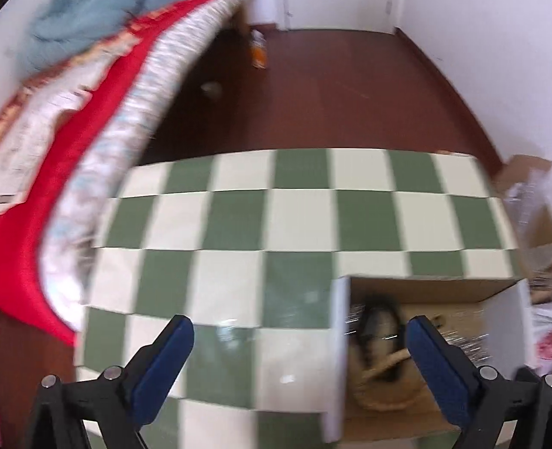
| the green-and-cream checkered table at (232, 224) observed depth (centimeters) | 30.2 |
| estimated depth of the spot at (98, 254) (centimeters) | 30.2 |
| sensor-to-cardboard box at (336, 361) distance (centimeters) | 15.6 |
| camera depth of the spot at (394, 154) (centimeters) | 33.4 |
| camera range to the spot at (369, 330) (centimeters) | 19.8 |
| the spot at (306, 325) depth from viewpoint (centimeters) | 23.8 |
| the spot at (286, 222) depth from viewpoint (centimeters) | 29.6 |
